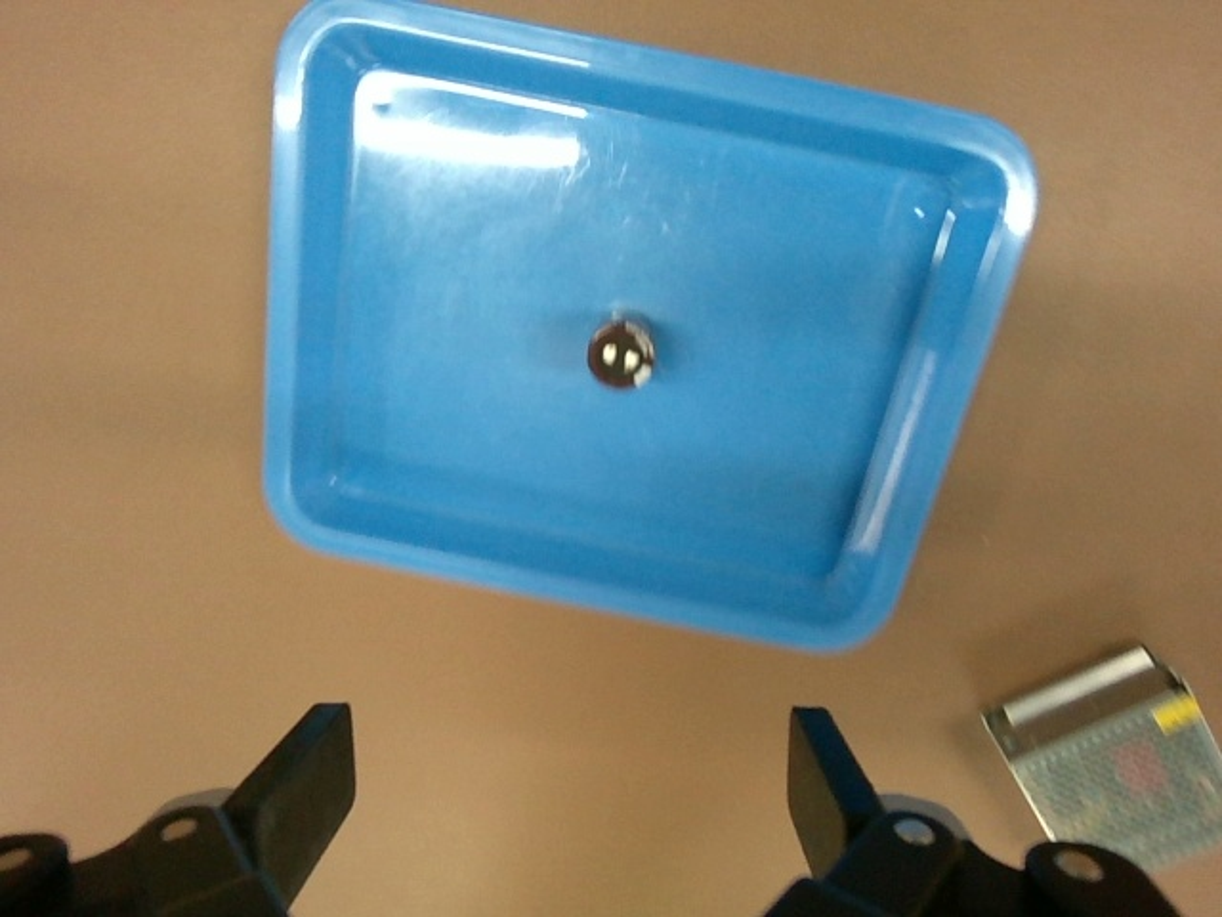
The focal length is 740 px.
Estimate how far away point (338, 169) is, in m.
0.348
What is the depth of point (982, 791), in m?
0.459
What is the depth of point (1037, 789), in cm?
41.0
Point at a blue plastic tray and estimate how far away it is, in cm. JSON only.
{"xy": [493, 186], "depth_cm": 35.2}
